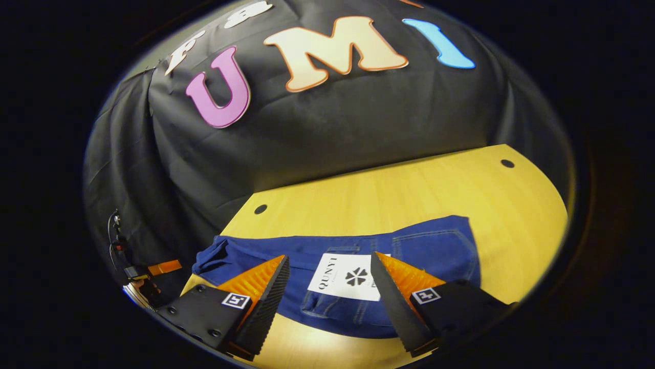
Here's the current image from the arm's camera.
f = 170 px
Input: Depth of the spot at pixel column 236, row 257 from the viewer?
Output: ~0.334 m
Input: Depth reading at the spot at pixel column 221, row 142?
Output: ~0.489 m
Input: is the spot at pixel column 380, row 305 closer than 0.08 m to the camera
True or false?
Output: False
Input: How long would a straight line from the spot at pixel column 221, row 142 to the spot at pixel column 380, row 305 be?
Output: ~0.670 m
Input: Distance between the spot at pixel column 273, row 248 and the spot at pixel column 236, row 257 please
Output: ~0.110 m
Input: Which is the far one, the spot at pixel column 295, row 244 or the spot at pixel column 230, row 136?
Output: The spot at pixel column 230, row 136
